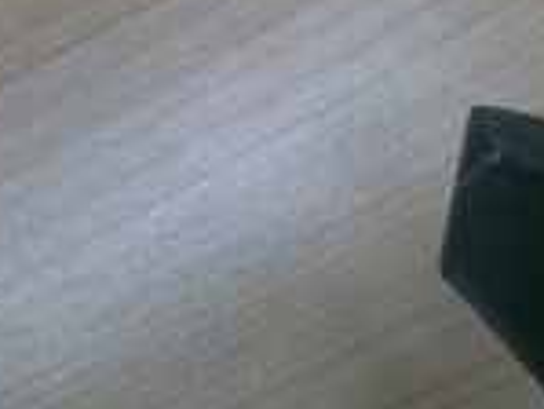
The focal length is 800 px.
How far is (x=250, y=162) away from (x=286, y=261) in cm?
1.6

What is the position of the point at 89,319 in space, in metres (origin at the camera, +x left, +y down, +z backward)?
(0.026, 0.016, -0.111)

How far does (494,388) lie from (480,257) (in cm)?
2.9

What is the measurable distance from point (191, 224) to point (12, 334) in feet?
0.102

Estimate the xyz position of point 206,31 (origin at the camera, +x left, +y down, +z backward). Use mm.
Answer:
(11, -29, -133)

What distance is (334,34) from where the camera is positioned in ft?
0.455

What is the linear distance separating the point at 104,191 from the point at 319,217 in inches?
1.29

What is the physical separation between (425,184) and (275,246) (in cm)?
2.7

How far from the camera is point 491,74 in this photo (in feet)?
0.469

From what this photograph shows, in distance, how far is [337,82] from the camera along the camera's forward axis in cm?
13.5

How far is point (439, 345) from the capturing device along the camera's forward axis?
0.404 feet

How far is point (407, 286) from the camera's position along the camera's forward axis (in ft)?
0.411

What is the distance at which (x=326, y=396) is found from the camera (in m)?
0.116

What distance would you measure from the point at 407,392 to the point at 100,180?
0.173 feet

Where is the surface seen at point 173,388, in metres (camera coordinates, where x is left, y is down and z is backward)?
(0.014, 0.025, -0.111)

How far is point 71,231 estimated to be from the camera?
4.53 inches

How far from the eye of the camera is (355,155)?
131 mm

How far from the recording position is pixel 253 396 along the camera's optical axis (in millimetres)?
114
